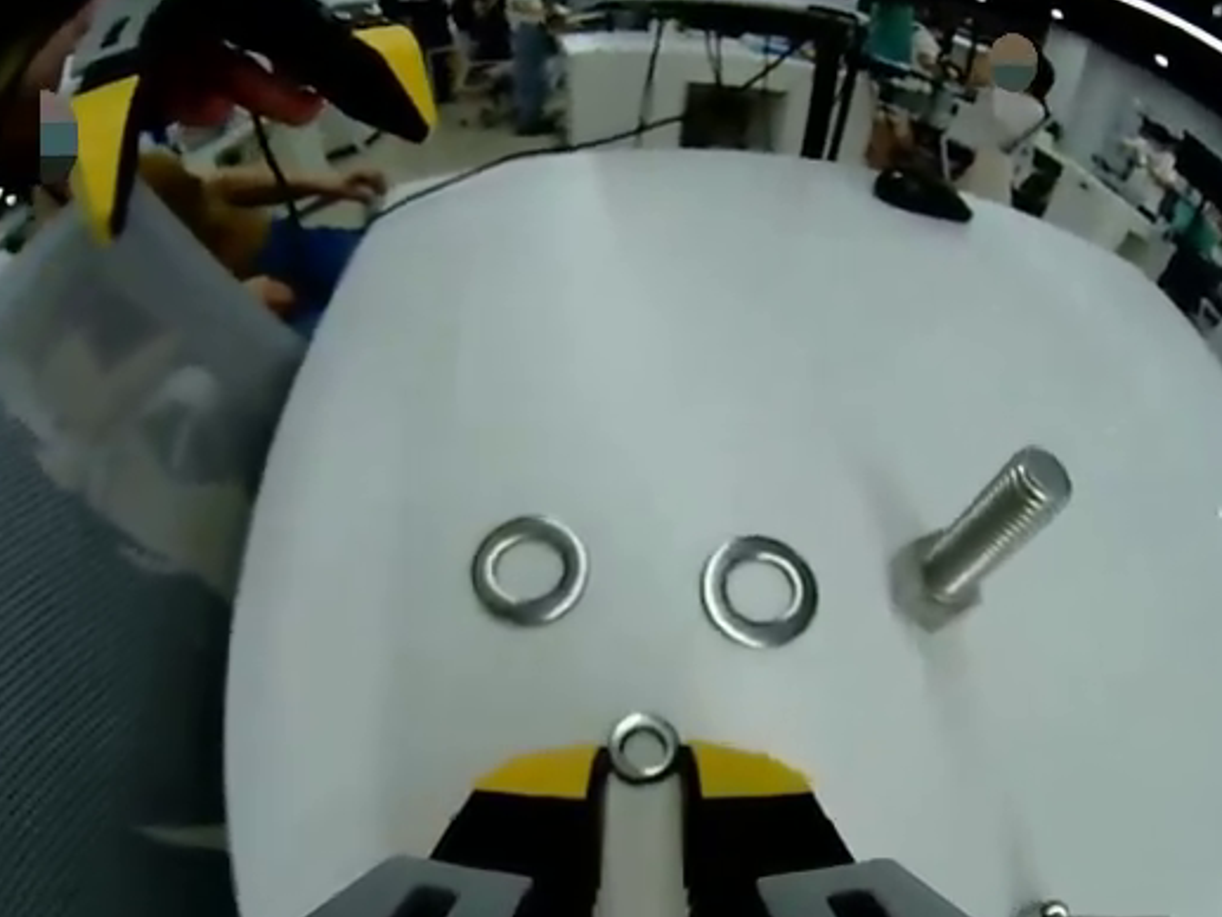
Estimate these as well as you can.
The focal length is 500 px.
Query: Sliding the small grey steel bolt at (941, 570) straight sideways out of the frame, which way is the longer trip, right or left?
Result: left
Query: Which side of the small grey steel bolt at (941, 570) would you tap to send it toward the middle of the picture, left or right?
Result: right
